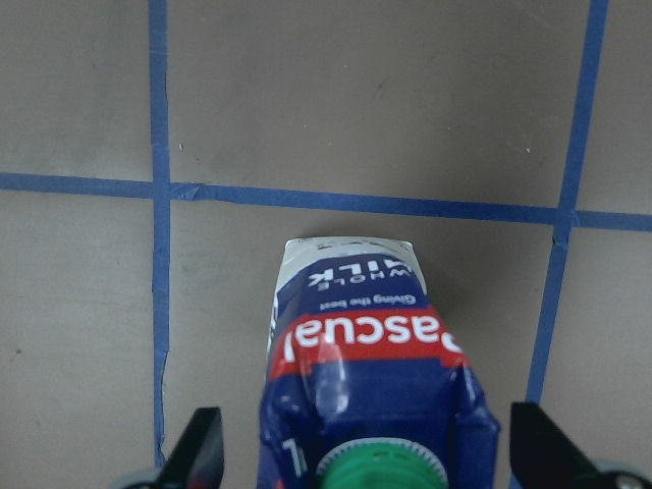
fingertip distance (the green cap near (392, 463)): 0.057 m
